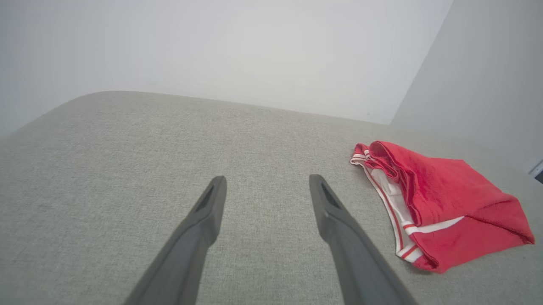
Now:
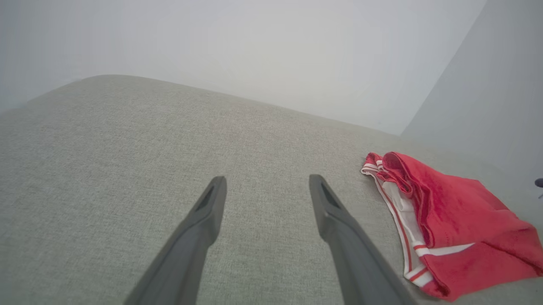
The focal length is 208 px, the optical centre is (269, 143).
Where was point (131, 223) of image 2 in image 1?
[139, 229]
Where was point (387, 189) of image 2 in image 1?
[375, 176]
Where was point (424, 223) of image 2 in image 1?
[411, 203]
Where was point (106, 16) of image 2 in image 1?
[92, 34]
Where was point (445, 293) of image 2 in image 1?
[435, 265]
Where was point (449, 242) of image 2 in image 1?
[435, 219]
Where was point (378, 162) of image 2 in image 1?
[366, 151]
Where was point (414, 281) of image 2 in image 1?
[405, 258]
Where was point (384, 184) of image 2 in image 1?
[373, 172]
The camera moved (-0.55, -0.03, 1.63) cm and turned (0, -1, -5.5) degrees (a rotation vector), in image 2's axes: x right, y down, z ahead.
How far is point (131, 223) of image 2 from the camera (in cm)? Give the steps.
Match in image 1: (139, 229)
Lens distortion: small
Corrected for the turn = (139, 229) rotated by (0, 1, 5.5) degrees = (136, 216)
Disparity in y = 216 - 223 = -7 px, too small to triangulate
Depth ≈ 18.3 cm
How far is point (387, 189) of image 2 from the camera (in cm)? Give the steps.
Match in image 1: (375, 176)
Lens distortion: small
Corrected for the turn = (375, 176) rotated by (0, 1, 5.5) degrees = (376, 187)
Disparity in x = 376 - 387 = -11 px
Pixels from centre = 376 - 269 = 107 px
Depth = (focal length · move right - pixels from centre · move ahead) / disparity = (208 · (-0.55) - 107 · 1.63) / (-11) = (-114.4 - 174.41) / (-11) = -288.81 / (-11) = 26.3 cm
